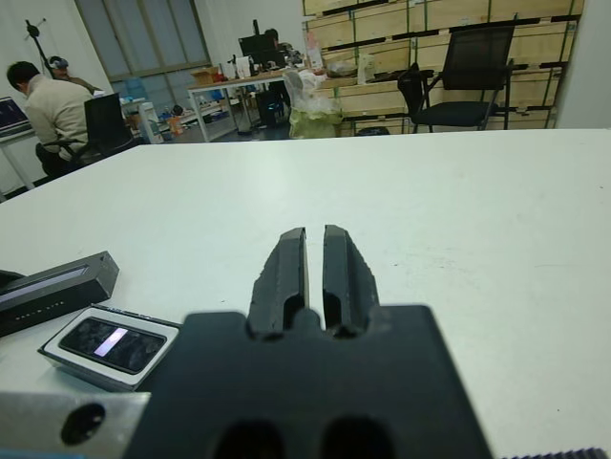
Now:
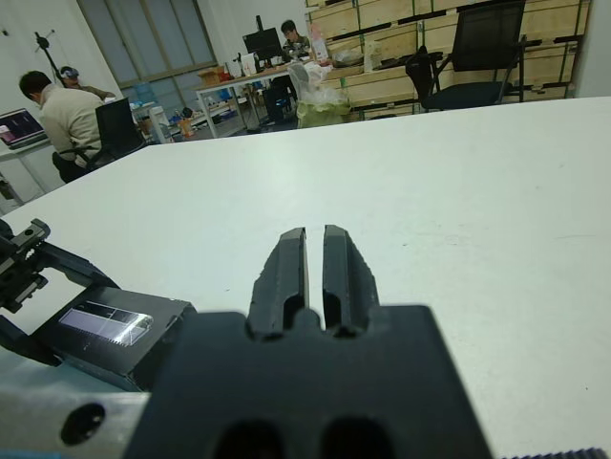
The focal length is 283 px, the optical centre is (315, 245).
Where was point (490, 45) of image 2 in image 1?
[479, 66]
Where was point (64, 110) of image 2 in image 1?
[50, 101]
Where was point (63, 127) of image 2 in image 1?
[48, 118]
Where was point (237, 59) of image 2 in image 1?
[231, 61]
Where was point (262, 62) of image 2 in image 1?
[256, 66]
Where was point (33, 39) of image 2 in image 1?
[24, 27]
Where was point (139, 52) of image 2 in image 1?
[132, 46]
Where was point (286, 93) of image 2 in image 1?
[279, 98]
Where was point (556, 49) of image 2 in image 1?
[541, 74]
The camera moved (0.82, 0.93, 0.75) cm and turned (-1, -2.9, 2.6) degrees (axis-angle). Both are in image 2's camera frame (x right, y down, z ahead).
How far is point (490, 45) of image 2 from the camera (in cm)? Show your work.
Same point in image 1: (479, 66)
Lens distortion: small
Corrected for the turn = (479, 66) rotated by (1, 2.9, -2.6) degrees = (492, 45)
Disparity in x = 492 − 490 = 2 px, too small to triangulate
Depth by eye ≈ 168.4 cm
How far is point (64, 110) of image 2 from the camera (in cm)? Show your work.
Same point in image 1: (50, 101)
Lens distortion: too large to triangulate
Depth by eye ≈ 180.4 cm
